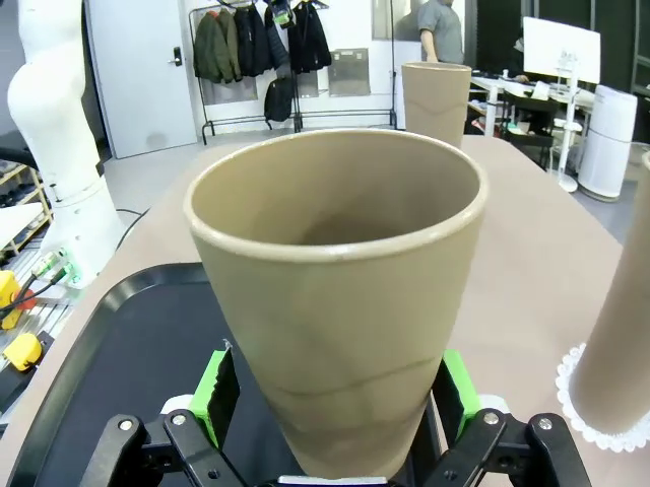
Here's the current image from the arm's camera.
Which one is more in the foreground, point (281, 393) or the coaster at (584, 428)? Point (281, 393)
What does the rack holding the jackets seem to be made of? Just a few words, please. Dark metal tubing
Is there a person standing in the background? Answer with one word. Yes
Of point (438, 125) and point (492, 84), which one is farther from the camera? Point (492, 84)
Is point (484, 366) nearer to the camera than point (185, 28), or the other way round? Point (484, 366)
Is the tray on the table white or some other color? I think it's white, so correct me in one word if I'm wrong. Black
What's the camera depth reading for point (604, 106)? About 191.8 cm
